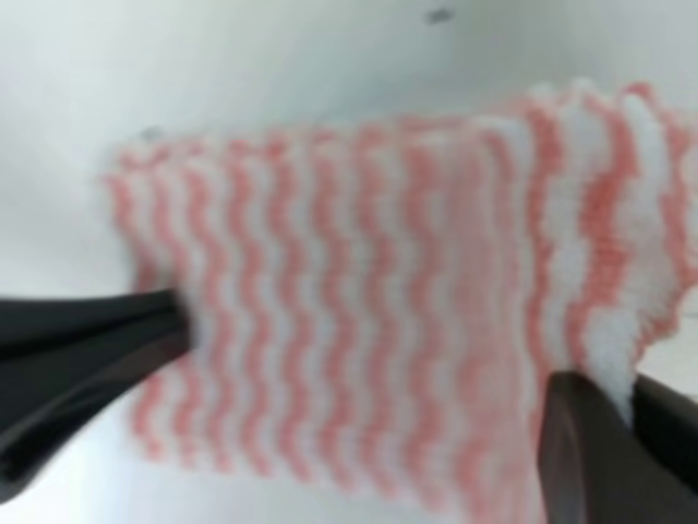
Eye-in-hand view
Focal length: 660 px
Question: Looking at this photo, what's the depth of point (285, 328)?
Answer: 168 millimeters.

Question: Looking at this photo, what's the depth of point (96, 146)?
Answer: 234 millimeters.

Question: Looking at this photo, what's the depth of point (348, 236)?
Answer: 159 millimeters.

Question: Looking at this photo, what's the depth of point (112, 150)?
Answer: 229 millimeters.

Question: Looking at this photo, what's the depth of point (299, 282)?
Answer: 166 millimeters.

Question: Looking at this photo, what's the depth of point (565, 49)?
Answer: 165 millimeters.

